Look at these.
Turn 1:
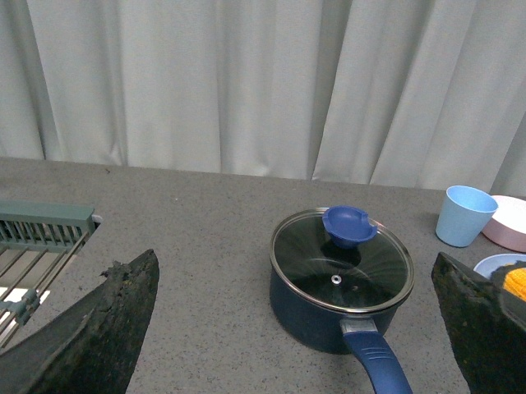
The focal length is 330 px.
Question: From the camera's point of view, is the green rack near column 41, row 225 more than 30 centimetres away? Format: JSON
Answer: {"value": true}

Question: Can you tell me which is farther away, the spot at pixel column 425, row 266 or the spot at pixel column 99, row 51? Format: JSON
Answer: {"value": "spot at pixel column 99, row 51"}

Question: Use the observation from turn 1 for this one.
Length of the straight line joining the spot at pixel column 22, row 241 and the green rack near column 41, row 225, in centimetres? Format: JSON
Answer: {"value_cm": 6.2}

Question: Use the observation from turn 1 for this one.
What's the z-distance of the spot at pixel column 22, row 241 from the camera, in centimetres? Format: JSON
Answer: {"value_cm": 60.0}

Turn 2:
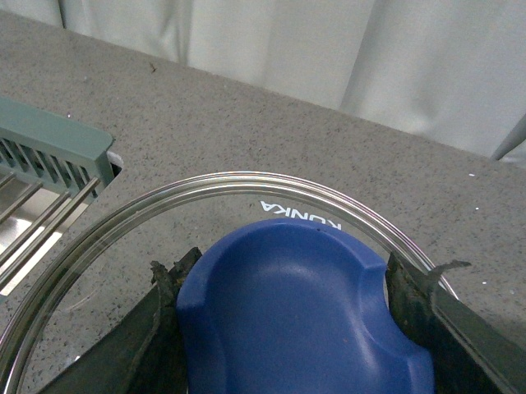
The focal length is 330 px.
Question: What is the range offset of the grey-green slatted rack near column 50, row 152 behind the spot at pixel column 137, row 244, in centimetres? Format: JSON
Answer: {"value_cm": 6.4}

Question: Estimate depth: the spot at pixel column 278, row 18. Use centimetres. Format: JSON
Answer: {"value_cm": 34.3}

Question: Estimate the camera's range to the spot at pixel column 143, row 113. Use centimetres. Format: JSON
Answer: {"value_cm": 35.0}

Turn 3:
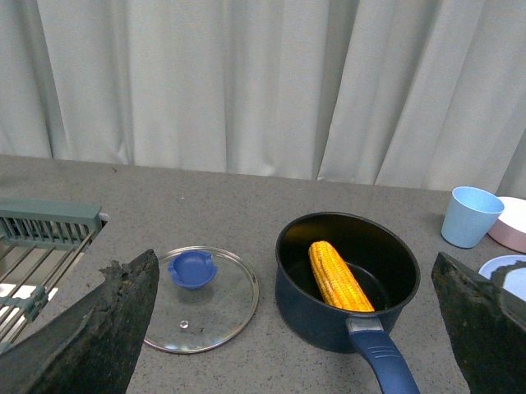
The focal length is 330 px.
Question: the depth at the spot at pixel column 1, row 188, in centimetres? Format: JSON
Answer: {"value_cm": 63.0}

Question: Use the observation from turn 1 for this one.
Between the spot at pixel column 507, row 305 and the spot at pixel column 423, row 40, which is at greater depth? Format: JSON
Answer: {"value": "spot at pixel column 423, row 40"}

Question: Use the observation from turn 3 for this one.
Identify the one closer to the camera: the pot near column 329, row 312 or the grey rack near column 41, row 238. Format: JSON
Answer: {"value": "pot"}

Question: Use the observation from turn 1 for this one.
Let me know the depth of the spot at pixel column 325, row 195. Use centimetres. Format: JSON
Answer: {"value_cm": 66.6}

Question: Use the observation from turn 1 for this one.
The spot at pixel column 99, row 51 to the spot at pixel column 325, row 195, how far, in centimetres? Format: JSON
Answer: {"value_cm": 50.5}

